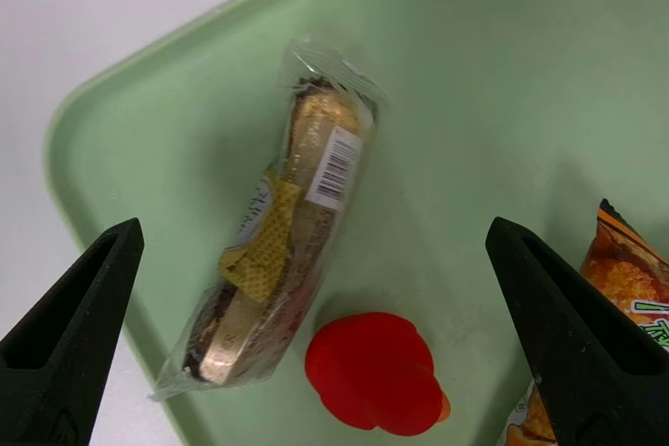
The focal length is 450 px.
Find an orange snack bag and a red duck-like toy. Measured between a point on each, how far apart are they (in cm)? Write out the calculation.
Orange snack bag: at (644, 291), depth ~ 13.3 cm
Red duck-like toy: at (375, 374), depth ~ 15.8 cm
Gap across the image ~ 8.2 cm
Depth gap = 15.8 - 13.3 = 2.5 cm
Straight-line distance = sqrt(gap across the image**2 + depth gap**2) = sqrt(8.2**2 + 2.5**2) = 8.6 cm
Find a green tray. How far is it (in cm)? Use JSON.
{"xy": [484, 103], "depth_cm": 17.8}
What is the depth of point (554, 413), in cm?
8.8
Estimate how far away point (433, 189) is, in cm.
18.1
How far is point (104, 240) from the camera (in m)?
0.106
